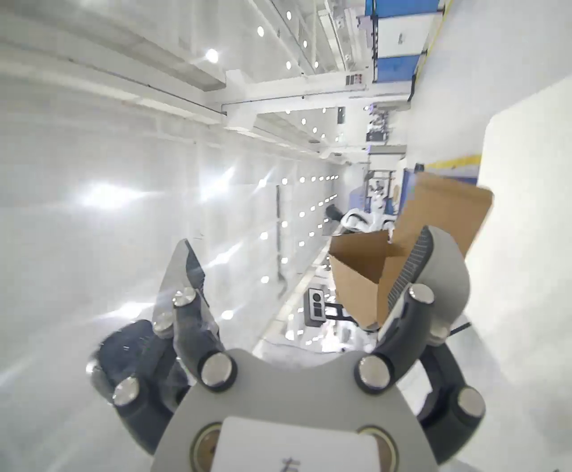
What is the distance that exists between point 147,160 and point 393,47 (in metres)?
5.149

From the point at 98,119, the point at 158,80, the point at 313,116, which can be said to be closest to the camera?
the point at 98,119

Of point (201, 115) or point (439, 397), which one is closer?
point (439, 397)

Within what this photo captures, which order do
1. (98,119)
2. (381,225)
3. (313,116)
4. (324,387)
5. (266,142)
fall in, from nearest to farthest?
(324,387), (381,225), (98,119), (266,142), (313,116)

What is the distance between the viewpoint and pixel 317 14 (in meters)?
5.231

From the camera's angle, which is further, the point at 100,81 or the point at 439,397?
the point at 100,81

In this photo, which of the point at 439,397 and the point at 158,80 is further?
the point at 158,80

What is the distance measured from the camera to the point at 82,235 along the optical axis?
255.2 cm

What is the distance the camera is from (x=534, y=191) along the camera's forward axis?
422 mm

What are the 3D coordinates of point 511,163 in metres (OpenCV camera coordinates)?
(0.536, -0.150, 0.506)

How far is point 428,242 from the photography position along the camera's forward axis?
89mm

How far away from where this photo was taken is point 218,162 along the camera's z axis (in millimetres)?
4518

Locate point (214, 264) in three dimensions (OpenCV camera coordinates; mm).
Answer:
(-1607, 823, 4271)

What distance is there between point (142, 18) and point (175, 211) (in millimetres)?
2795

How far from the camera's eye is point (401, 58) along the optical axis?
14.655 ft

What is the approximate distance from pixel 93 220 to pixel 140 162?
1.103 meters

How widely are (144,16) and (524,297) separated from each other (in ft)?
14.938

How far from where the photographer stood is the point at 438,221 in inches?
5.55

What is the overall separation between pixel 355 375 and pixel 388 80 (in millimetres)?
6472

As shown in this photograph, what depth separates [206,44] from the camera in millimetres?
3629

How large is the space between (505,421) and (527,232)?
1.299ft

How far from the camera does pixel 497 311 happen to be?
49.3 cm

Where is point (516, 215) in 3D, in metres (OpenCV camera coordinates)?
(0.512, -0.020, 0.474)
